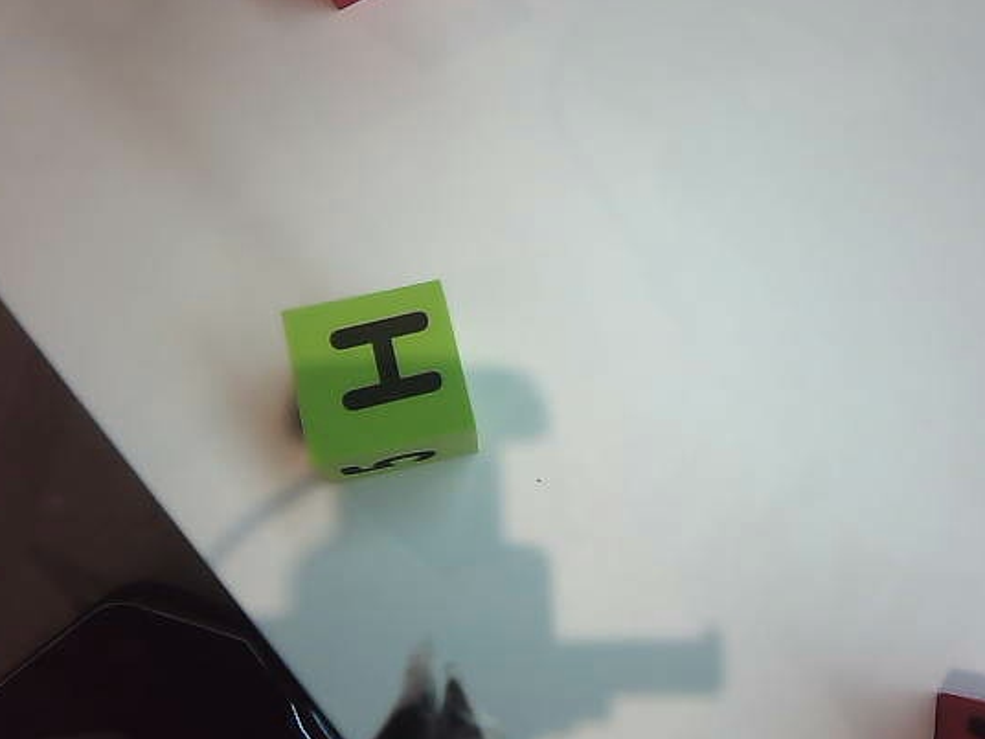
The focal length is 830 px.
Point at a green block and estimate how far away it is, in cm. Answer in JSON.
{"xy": [377, 361], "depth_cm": 25.8}
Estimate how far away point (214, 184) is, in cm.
32.2
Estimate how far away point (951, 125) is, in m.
0.343
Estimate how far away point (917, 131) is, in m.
0.342
